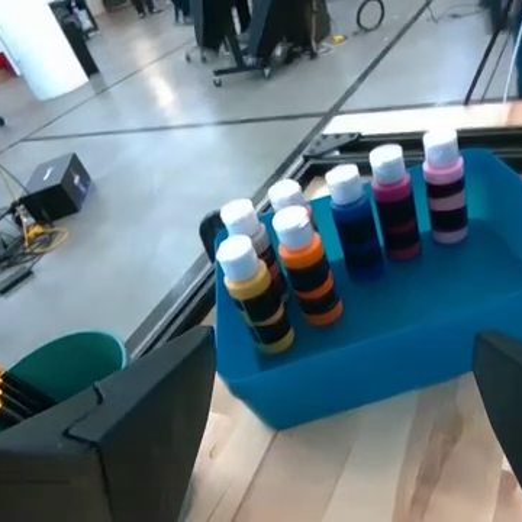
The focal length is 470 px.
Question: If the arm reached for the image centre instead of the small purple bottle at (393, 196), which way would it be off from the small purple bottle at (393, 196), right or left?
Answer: Left

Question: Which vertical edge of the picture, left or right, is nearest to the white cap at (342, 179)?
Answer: Right

